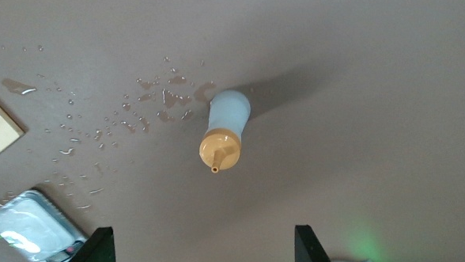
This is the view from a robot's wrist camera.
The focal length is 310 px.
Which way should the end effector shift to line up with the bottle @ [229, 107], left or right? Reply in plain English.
Right, that's it.
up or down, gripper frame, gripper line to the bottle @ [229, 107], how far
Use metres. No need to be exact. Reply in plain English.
It's 0.04 m up.
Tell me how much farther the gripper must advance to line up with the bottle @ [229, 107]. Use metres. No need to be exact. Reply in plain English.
0.32 m in the pointing direction.
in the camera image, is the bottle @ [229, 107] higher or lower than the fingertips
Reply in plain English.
The bottle @ [229, 107] is higher in the camera image.
